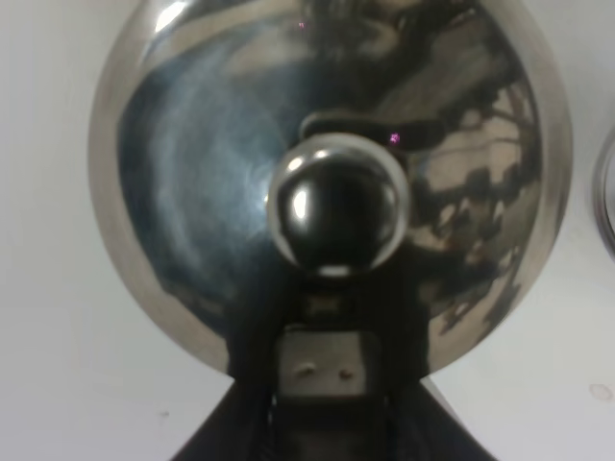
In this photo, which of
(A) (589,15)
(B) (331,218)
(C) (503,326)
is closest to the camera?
(B) (331,218)

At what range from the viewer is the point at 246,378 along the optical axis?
104 millimetres

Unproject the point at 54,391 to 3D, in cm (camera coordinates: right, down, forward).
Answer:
(-12.9, 7.8, 29.3)

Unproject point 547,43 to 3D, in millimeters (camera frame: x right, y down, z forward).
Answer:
(74, -60, 186)

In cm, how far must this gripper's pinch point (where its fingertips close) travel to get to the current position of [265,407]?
2.9

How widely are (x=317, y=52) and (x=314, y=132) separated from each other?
0.013m

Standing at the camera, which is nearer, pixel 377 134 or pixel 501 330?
pixel 377 134

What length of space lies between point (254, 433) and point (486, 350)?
0.237 meters

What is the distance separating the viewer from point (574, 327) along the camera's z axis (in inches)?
9.93

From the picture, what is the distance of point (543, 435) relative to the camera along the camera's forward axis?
316 mm

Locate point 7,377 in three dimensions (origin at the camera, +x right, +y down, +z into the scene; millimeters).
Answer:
(-150, 70, 289)

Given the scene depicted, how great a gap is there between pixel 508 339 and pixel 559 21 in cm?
15.8

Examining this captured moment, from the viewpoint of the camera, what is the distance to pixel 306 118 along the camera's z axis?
0.318ft

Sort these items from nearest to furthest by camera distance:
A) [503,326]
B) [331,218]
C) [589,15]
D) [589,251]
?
[331,218]
[589,15]
[589,251]
[503,326]

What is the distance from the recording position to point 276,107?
0.098 metres

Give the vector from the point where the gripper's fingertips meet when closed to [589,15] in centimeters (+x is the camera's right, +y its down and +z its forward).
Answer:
(7.9, -9.5, 5.1)

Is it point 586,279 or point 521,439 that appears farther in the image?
point 521,439

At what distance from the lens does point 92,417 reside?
0.977 feet

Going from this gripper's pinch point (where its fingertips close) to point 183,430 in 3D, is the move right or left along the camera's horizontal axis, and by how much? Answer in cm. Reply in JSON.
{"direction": "left", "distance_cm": 7.0}

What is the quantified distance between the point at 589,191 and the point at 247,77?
0.510ft

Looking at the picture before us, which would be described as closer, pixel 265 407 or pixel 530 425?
pixel 265 407

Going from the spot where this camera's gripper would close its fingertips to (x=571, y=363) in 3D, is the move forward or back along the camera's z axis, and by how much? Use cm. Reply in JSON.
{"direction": "forward", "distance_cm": 14.3}

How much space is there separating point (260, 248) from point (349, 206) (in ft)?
0.064

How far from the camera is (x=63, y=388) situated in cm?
29.4

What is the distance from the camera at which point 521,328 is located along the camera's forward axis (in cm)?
27.5

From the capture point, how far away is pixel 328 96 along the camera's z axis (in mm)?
96
